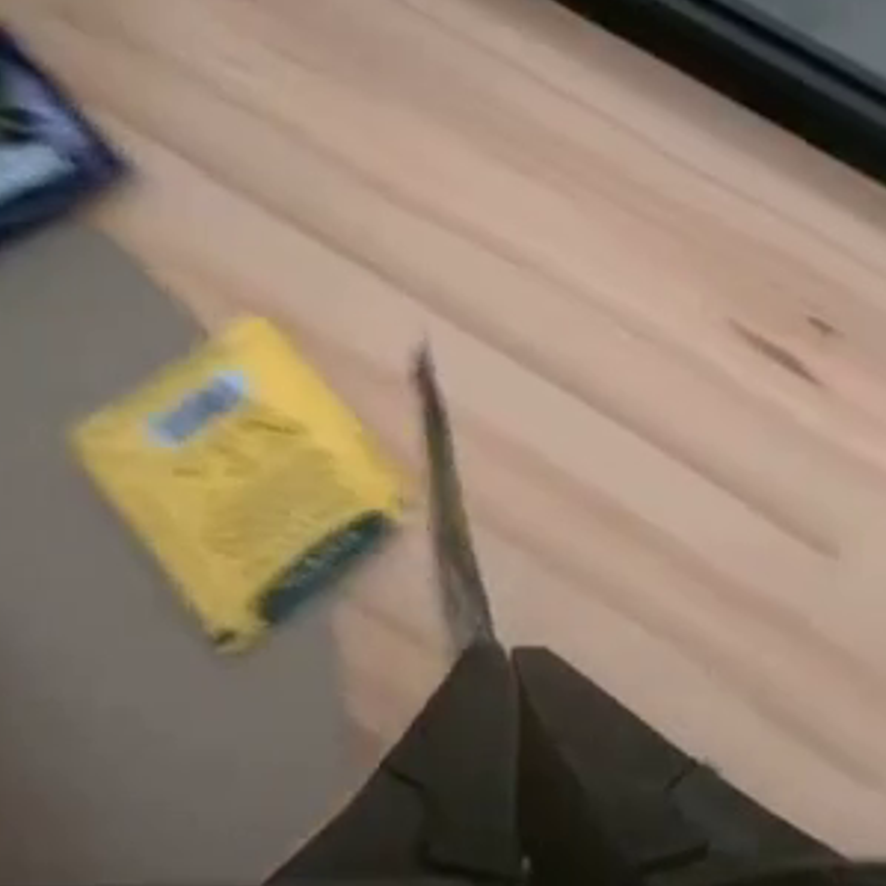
Q1. After a top-bottom mirror of this image, would the yellow tea packet located at (x=232, y=457) sit in the right or left half?
A1. left

Q2. In an unaltered print of this photo, which half, right or left, should you tell a friend to check for the yellow tea packet located at (x=232, y=457)?
A2. left

